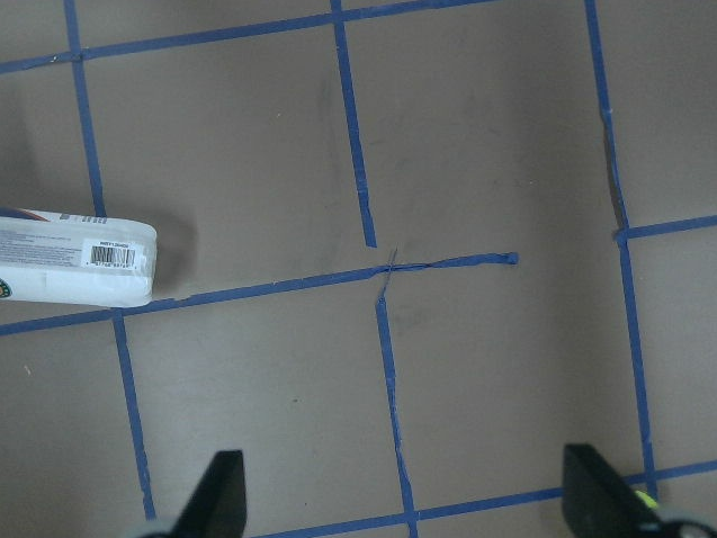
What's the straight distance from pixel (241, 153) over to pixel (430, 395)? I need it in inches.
About 11.4 in

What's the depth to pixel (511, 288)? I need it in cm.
About 49.8 cm

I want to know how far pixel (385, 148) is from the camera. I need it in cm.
About 49.0 cm

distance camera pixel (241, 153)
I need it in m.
About 0.487 m

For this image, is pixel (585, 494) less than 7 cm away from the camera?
No

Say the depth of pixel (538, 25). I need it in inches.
About 19.2 in

